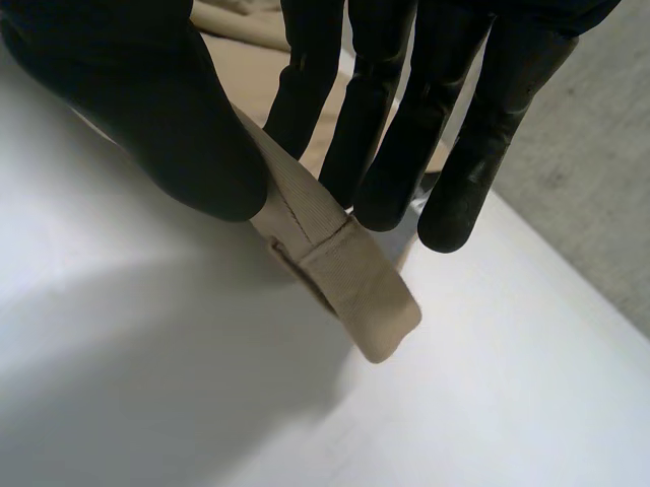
The z-distance from the camera to the spot at pixel (365, 398) is 18 centimeters.
The spot at pixel (148, 345) sits 14 centimeters from the camera.
When the spot at pixel (288, 315) and the spot at pixel (222, 332) are compared by camera distance, the farther is the spot at pixel (288, 315).
A straight line from the spot at pixel (365, 398) to the spot at pixel (145, 238) would be 12 centimeters long.
The photo places the spot at pixel (608, 395) at a depth of 34 centimeters.
From the lens, the spot at pixel (275, 340) is about 17 centimeters away.
From the lens, the spot at pixel (145, 238) is about 17 centimeters away.
